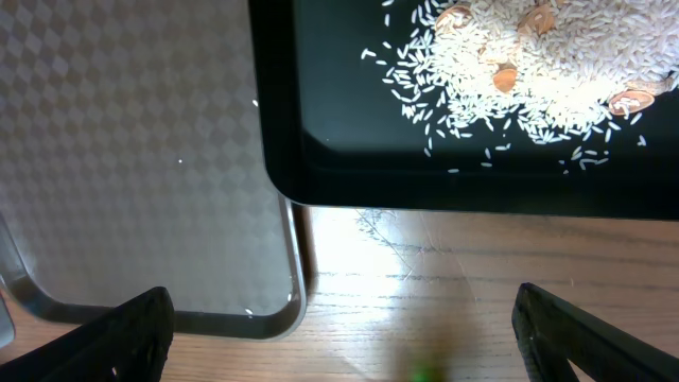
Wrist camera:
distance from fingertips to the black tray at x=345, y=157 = 142 millimeters
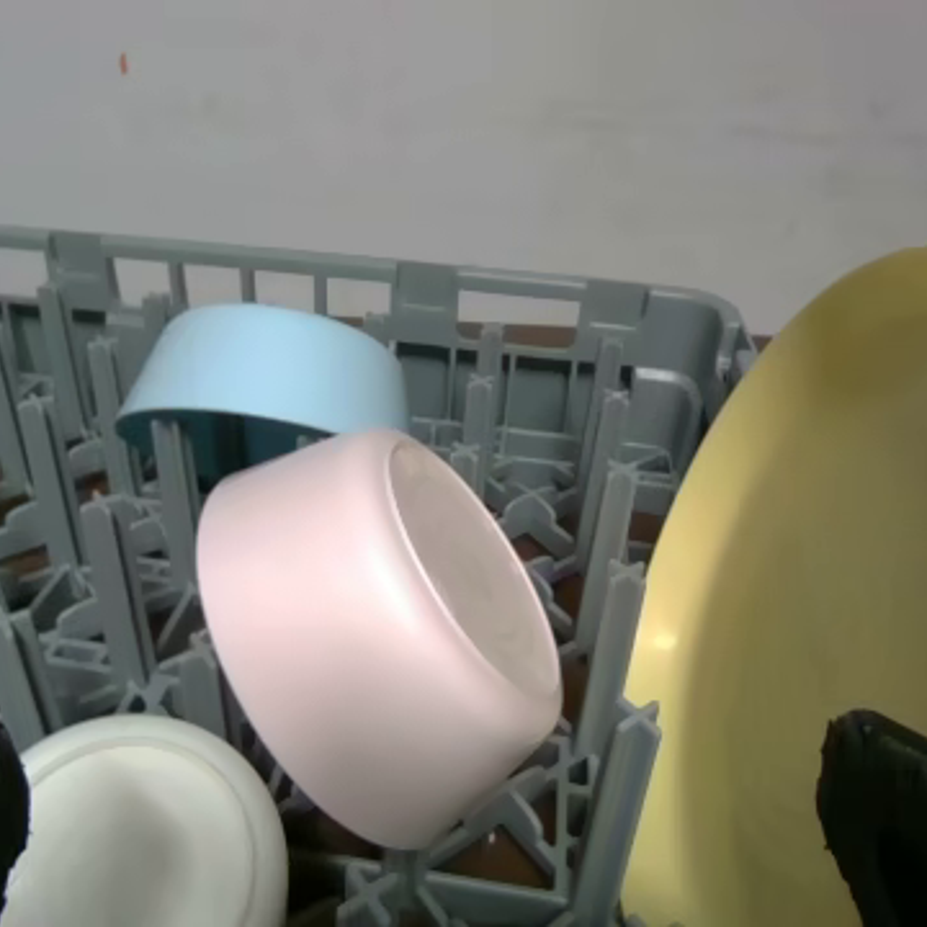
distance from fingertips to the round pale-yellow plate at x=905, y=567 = 162 millimeters
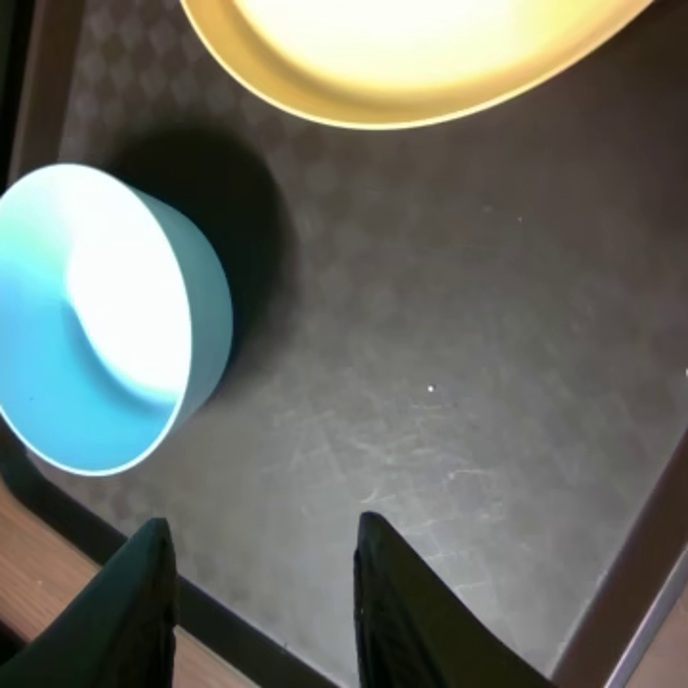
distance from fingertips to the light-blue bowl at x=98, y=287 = 214 millimeters
